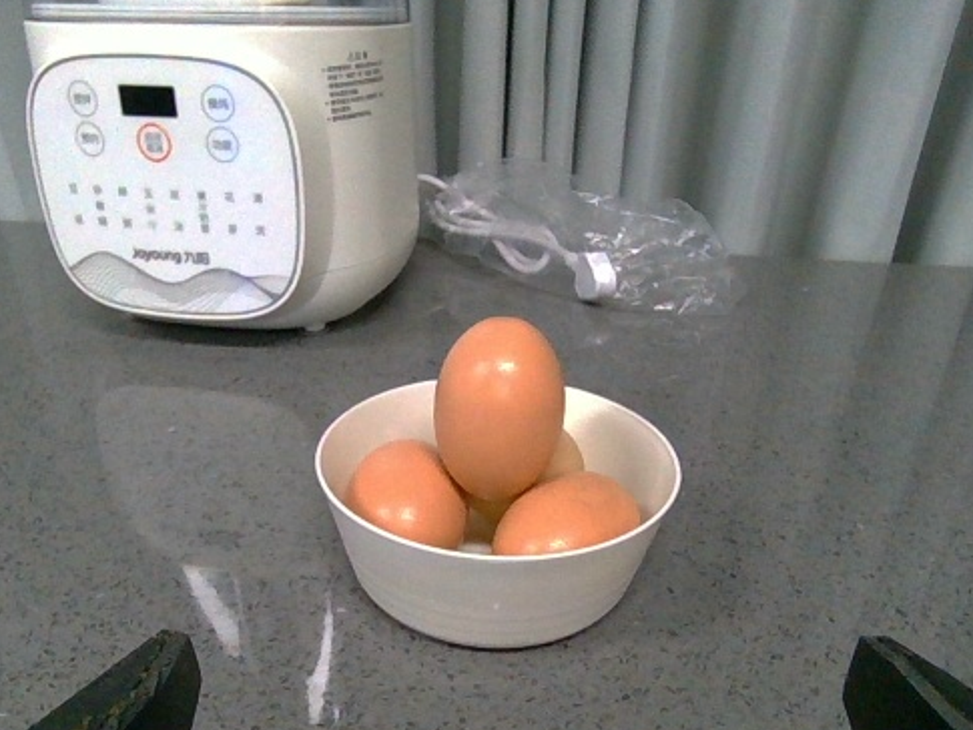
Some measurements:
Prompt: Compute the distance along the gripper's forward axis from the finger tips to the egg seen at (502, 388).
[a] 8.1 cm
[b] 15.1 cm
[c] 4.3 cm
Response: b

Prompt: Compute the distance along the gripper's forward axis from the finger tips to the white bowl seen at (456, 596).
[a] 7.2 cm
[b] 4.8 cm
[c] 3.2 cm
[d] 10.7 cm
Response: d

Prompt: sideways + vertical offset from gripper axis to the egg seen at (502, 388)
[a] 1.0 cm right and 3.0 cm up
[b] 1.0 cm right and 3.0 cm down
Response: b

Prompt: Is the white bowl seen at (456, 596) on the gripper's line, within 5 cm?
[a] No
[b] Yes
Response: a

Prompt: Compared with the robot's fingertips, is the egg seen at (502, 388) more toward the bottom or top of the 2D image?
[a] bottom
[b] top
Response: b

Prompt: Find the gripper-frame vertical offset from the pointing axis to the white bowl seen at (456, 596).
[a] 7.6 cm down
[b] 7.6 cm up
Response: a

